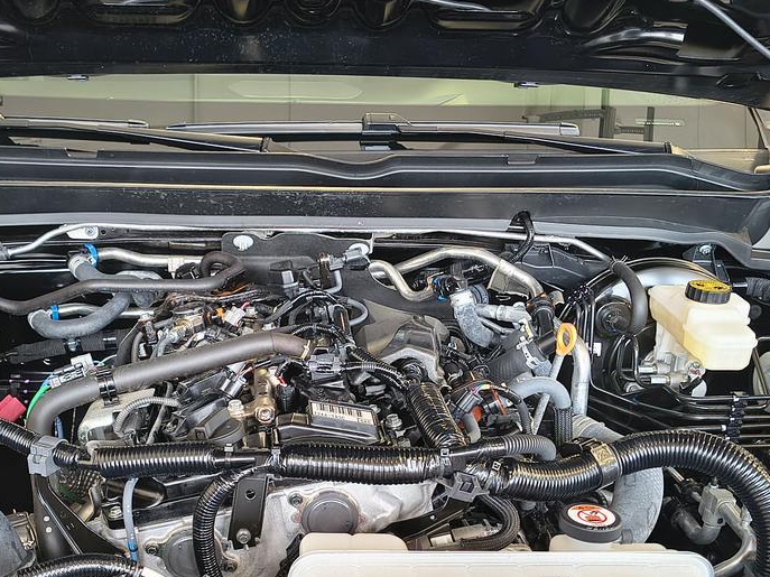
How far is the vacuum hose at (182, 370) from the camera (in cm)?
106.0
